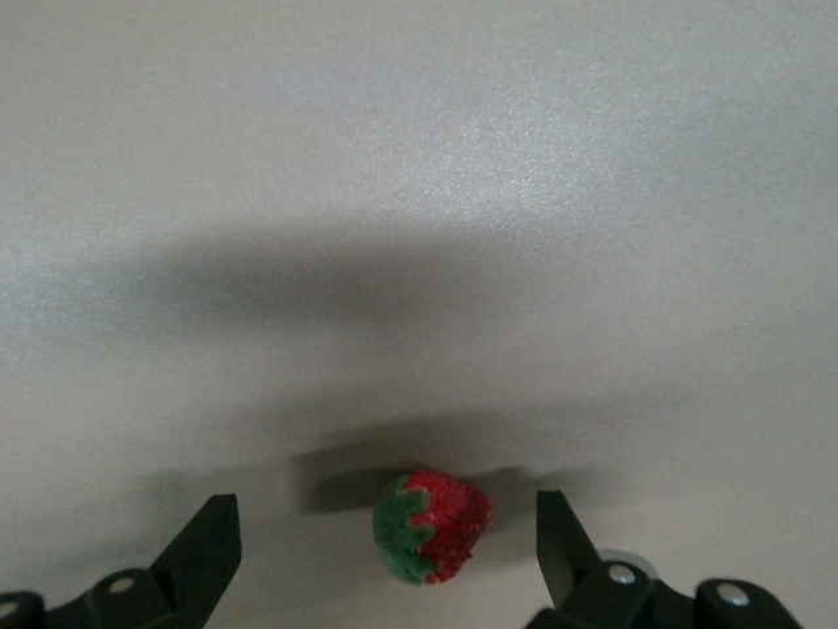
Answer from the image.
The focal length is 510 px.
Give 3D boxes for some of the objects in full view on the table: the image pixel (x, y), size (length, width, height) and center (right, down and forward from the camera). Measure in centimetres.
red toy strawberry: [427, 523]; [3.0, 2.9, 2.4]; [0.2, 5.9, 15.1] cm

